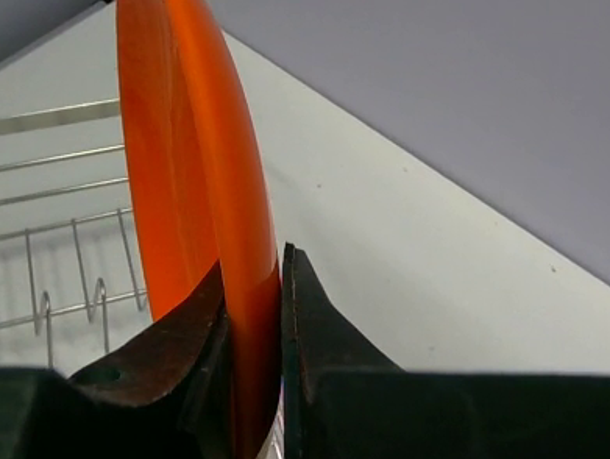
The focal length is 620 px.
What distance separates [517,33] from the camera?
369mm

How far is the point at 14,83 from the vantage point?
484mm

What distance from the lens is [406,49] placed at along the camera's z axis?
1.414 feet

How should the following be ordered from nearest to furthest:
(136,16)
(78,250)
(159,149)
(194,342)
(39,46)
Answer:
(194,342) < (136,16) < (159,149) < (78,250) < (39,46)

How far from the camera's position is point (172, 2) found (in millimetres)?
117

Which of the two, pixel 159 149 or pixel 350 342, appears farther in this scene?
pixel 159 149

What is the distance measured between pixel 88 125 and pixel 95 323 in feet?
0.544

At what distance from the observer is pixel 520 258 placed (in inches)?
18.05

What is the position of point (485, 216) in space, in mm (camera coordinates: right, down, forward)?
(138, -11, 474)

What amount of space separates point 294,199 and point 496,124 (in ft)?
0.506

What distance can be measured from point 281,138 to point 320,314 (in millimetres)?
398

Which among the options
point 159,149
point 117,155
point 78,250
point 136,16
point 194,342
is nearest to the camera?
point 194,342

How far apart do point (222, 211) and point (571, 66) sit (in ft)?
1.067

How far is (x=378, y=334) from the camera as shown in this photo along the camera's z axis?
41.5 cm

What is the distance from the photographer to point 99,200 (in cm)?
43.8

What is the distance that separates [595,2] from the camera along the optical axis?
1.076 feet

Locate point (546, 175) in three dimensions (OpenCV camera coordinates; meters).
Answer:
(0.168, -0.038, 0.429)

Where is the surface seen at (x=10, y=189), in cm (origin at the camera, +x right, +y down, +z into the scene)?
(-21.3, -2.9, 43.4)

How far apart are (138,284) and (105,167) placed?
4.00 inches

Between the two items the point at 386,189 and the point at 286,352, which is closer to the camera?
the point at 286,352

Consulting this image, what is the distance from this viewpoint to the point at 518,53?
1.240ft

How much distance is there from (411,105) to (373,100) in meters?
0.035

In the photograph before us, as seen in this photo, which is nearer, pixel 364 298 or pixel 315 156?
pixel 364 298
